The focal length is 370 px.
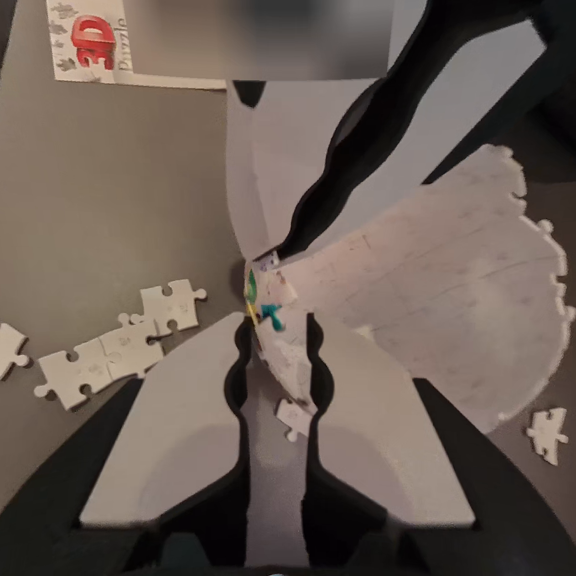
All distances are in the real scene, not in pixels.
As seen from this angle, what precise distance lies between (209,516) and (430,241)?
6.93 inches

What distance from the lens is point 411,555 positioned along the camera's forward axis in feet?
0.181

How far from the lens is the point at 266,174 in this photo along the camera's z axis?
0.328 feet

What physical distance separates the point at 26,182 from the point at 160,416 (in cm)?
18.3

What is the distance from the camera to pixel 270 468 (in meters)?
0.193

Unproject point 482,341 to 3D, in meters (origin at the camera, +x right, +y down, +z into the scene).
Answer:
(0.095, 0.028, 0.179)

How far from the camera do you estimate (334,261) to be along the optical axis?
216mm

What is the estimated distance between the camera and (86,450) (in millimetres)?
70

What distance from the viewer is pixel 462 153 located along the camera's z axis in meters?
0.115

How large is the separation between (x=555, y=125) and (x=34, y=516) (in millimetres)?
406

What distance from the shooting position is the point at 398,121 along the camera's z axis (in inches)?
4.03

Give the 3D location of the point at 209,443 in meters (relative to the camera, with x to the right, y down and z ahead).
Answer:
(-0.016, 0.033, 0.071)

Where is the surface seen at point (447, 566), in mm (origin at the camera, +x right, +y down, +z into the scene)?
(24, 43, 50)

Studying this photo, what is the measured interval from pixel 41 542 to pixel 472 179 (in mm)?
189

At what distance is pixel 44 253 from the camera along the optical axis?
193 mm

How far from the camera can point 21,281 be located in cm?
18.6
